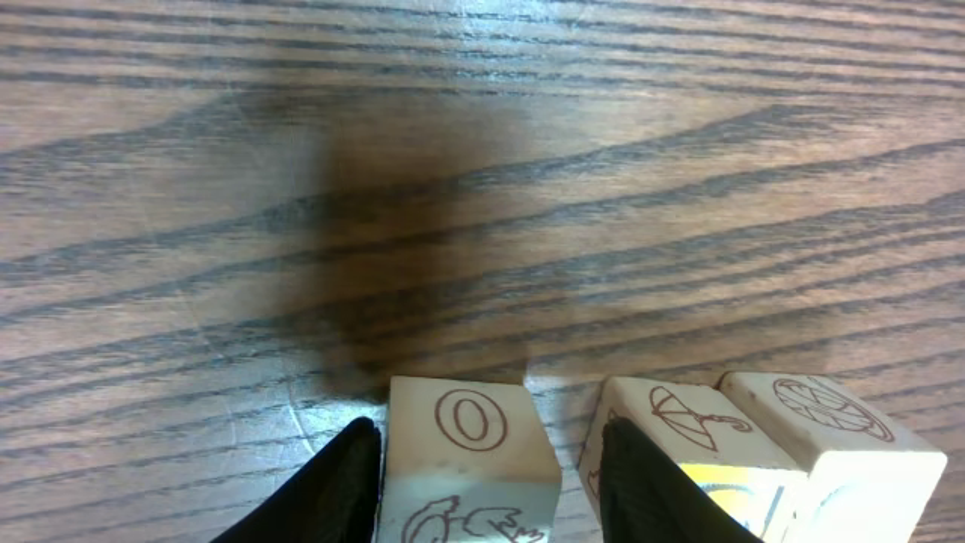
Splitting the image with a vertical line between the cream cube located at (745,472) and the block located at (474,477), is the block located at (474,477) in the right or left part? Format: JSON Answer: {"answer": "left"}
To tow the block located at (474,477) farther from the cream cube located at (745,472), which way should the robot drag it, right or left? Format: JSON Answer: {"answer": "left"}
